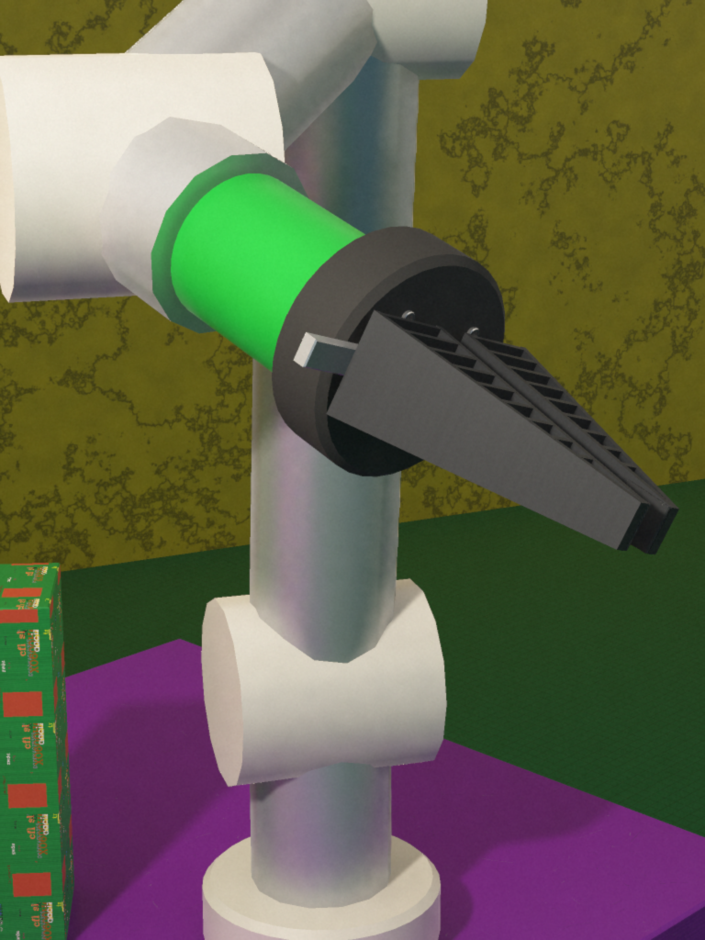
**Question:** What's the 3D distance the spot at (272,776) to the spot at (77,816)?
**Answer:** 0.25 m

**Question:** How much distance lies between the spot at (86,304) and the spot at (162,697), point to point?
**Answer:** 2.31 m

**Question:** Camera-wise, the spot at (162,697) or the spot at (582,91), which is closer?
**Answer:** the spot at (162,697)

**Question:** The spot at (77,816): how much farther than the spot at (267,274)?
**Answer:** 0.49 m

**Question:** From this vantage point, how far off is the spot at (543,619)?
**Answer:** 3.42 m

